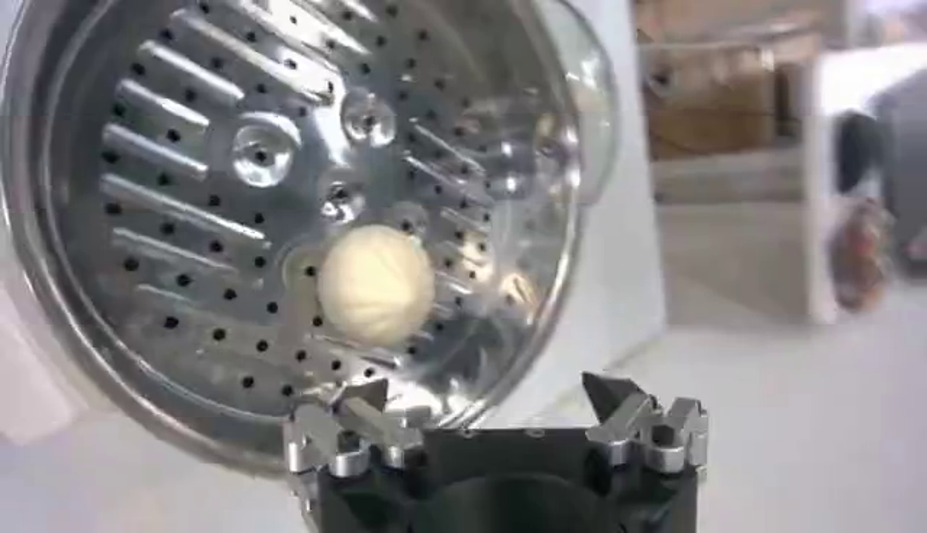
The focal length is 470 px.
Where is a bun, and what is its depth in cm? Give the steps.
Position in the image: (374, 284)
Opposite edges: (324, 259), (430, 312)
Size in pixels = √((430 - 324)² + (312 - 259)²) = 119 px
True size ≈ 7.1 cm
Depth = focal length × true size / size in pixels = 470 × 7.1 / 119 = 28.0 cm
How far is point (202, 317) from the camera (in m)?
0.261
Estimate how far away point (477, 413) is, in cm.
28.1
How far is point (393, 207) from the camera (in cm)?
32.1
